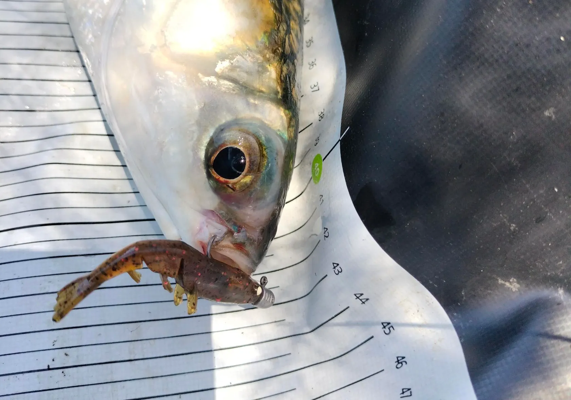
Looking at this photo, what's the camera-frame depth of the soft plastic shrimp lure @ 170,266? Around 4.3 inches.
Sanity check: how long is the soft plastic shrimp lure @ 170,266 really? Around 2.3 inches.
